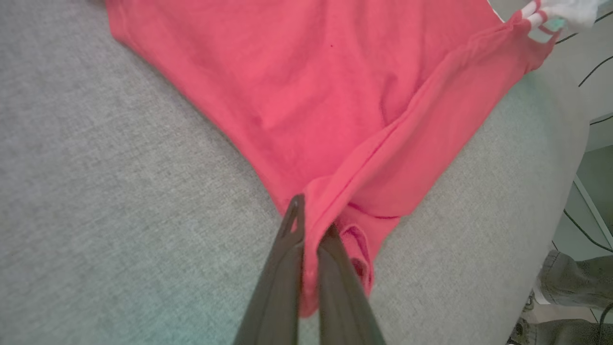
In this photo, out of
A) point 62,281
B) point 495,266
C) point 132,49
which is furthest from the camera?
point 495,266

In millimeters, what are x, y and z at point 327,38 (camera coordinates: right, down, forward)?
(15, -104, 165)

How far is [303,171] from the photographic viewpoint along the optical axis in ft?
0.436

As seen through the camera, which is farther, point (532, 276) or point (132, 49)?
point (532, 276)

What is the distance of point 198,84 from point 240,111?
0.085 feet

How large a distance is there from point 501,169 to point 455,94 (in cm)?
9.6

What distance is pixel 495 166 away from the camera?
8.84 inches

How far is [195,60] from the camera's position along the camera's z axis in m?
0.129

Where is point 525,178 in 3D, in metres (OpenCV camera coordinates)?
(0.233, -0.005, 0.242)

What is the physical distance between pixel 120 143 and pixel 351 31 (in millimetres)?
165

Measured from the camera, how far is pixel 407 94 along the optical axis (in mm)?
179

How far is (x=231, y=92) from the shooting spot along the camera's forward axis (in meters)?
0.133

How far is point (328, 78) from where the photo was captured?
0.157 metres

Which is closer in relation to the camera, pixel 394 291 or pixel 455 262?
pixel 394 291

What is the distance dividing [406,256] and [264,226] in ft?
0.324

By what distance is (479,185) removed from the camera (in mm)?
207

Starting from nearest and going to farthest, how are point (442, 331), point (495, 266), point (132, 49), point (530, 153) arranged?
point (132, 49) → point (442, 331) → point (495, 266) → point (530, 153)

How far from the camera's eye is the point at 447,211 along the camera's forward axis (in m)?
0.183

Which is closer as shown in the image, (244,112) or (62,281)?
(62,281)

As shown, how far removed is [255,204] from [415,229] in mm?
113

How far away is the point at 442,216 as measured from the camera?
179 mm

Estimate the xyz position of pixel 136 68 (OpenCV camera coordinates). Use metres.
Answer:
(-0.093, -0.063, 0.124)

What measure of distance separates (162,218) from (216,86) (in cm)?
7.6
